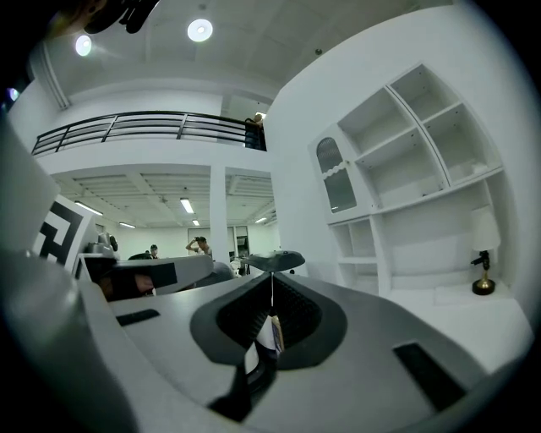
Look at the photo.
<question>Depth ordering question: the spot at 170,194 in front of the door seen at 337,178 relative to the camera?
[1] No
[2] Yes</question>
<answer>1</answer>
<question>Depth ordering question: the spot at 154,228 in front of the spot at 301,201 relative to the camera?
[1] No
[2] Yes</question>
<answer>1</answer>
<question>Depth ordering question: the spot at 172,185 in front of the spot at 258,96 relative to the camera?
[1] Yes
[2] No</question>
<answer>1</answer>
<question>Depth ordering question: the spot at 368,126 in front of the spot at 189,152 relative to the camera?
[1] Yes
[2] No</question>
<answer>1</answer>
